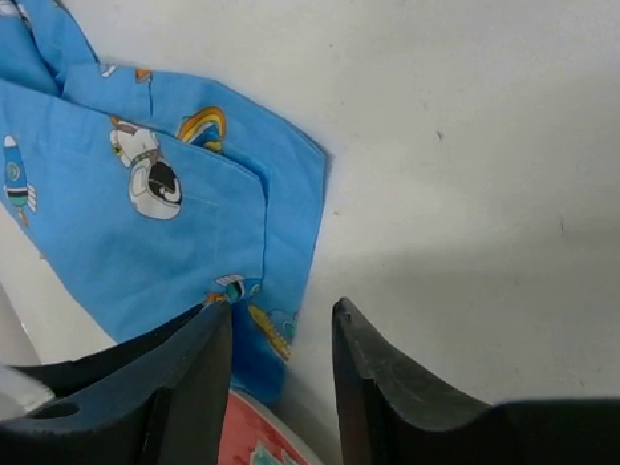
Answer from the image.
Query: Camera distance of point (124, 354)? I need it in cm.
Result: 22.0
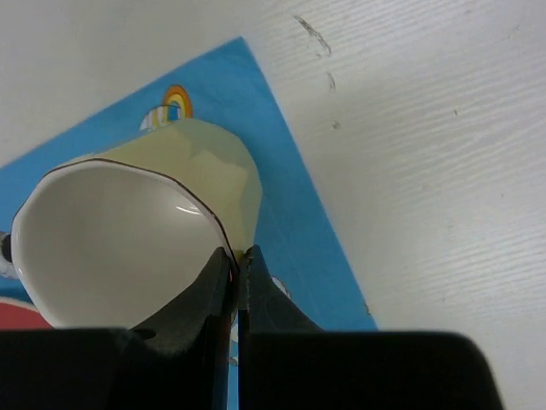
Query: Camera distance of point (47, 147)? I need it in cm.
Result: 25.8
